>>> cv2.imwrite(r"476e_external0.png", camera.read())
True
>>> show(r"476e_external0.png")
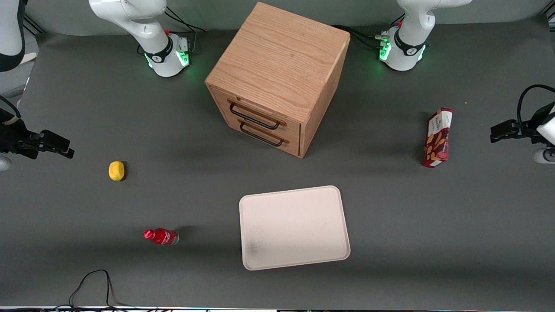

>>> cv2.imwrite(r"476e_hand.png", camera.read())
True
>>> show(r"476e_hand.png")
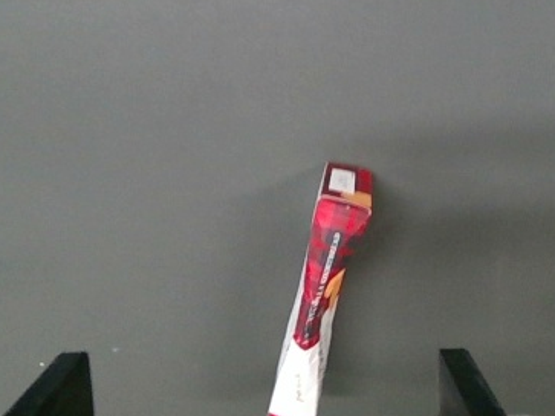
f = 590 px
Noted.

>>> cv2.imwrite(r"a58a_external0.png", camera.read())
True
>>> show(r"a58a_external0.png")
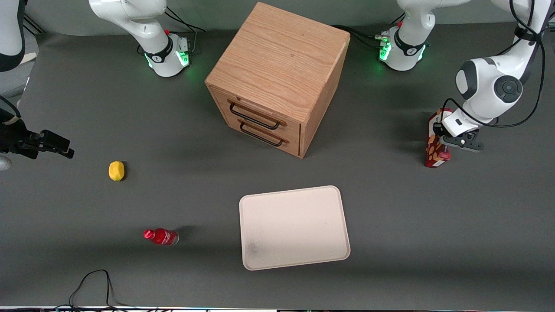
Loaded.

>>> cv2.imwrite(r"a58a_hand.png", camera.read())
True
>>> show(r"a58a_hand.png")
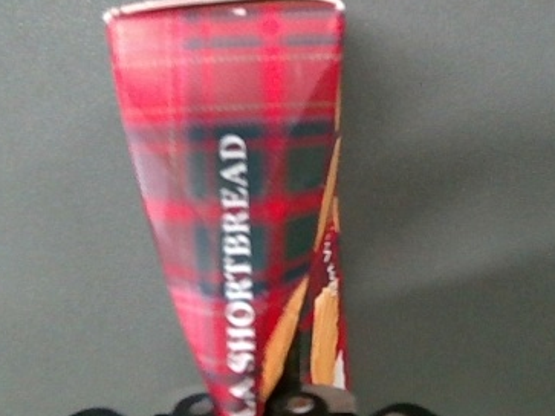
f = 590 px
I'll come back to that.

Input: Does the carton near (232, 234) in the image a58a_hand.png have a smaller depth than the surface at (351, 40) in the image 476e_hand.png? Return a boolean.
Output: True
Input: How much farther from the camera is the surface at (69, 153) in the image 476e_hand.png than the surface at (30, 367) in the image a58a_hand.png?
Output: 12 inches.
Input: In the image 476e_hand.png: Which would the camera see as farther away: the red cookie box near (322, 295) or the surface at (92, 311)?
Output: The surface at (92, 311).
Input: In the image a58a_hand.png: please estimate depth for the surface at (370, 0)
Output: About 8 inches.
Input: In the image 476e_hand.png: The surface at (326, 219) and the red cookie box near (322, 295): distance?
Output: About 2 inches.
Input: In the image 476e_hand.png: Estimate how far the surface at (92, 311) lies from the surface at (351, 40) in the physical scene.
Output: About 14 inches.
